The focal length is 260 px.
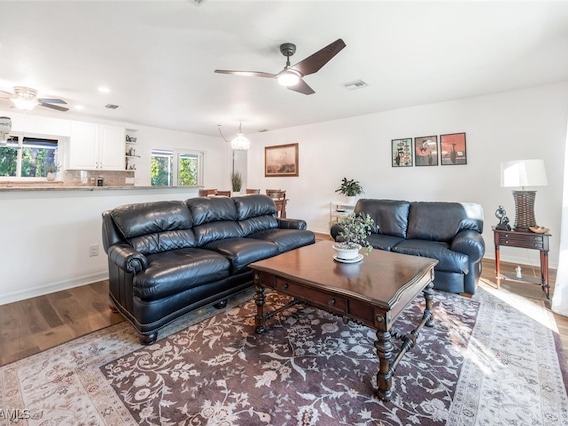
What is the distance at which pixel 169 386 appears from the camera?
1.52 meters

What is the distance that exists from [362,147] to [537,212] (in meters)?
2.86

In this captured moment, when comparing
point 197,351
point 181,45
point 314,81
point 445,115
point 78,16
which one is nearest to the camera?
point 197,351

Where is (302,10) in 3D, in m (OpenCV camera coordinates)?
(0.15, -1.62, 2.11)

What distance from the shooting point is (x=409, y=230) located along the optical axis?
3481 mm

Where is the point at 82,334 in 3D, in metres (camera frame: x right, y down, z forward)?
(-1.58, 0.95, 2.05)

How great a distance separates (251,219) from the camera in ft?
11.9

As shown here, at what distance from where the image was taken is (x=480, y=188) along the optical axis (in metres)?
4.17

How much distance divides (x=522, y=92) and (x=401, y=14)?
9.62 ft

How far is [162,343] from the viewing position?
1944mm

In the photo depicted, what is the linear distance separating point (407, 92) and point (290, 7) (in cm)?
262

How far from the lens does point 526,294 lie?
9.19 feet

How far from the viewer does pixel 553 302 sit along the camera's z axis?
2446mm

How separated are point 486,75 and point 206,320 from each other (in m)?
4.29

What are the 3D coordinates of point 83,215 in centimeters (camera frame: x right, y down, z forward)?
(-240, 3, 314)

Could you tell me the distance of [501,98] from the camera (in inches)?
155

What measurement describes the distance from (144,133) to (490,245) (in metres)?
7.22

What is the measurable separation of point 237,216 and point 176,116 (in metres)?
3.12

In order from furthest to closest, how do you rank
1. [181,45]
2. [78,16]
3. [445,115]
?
[445,115], [181,45], [78,16]

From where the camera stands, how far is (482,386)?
1526 millimetres

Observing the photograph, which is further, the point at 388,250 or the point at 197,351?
the point at 388,250

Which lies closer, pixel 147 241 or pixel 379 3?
pixel 379 3

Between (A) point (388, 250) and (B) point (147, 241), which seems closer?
(B) point (147, 241)
